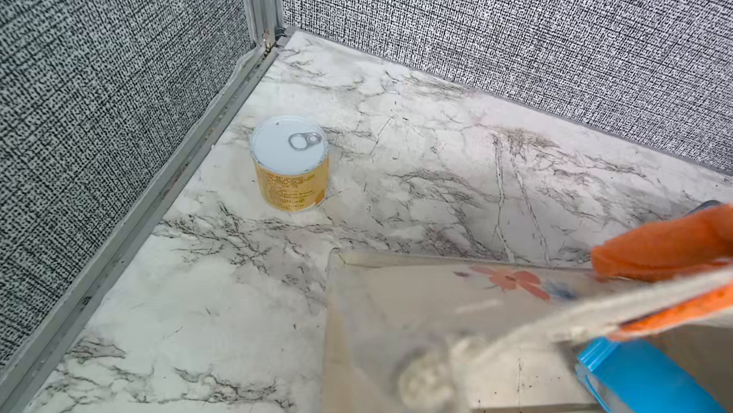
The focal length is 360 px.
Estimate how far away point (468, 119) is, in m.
0.53
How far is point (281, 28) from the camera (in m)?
0.58
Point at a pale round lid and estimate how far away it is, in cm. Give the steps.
Location: (289, 141)
Endpoints: (250, 145), (327, 145)
Apparent span = 327 - 250 = 77 px
Real span ≈ 7.4 cm
Depth = focal length * real span / apparent span = 360 * 7.4 / 77 = 34.6 cm
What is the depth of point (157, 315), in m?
0.31
